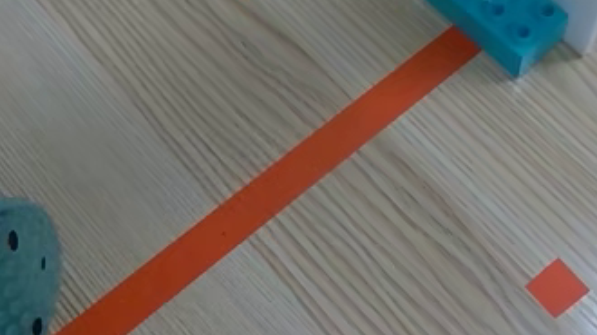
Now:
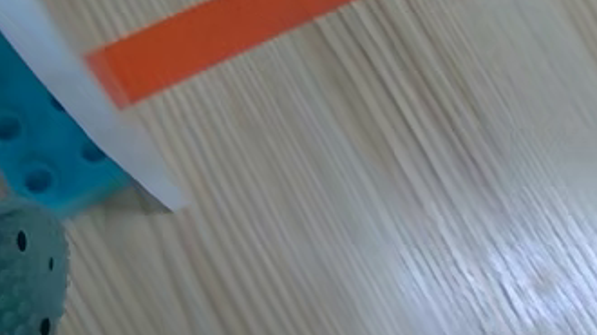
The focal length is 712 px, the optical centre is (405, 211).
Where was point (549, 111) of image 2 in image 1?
out of view
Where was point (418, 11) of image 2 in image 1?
out of view
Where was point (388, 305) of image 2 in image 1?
out of view
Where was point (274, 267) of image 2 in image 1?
out of view
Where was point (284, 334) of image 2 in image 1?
out of view
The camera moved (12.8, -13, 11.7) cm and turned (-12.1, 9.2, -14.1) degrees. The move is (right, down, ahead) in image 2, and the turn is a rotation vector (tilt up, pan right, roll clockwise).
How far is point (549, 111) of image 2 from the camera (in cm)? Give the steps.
Same point in image 1: out of view, so can't triangulate
Depth by eye: about 24.9 cm
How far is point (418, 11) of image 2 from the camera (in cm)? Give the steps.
Same point in image 1: out of view, so can't triangulate
Depth by eye: about 24.3 cm
